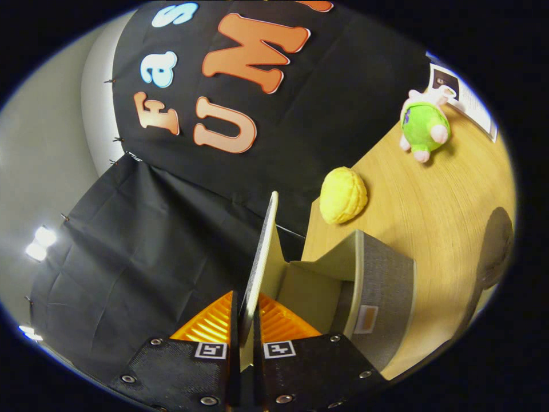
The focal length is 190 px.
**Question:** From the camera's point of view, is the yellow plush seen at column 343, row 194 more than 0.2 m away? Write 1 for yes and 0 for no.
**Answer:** 1

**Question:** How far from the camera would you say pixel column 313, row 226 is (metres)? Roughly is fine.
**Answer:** 0.79

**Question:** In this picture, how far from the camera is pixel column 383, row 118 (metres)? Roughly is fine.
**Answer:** 0.51

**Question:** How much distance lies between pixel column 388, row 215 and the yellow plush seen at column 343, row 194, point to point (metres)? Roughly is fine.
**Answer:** 0.13

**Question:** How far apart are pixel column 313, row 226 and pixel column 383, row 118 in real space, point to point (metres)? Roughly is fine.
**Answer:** 0.57

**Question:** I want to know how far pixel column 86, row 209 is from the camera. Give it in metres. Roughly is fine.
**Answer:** 0.70

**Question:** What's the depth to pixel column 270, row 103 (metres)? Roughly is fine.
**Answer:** 0.60

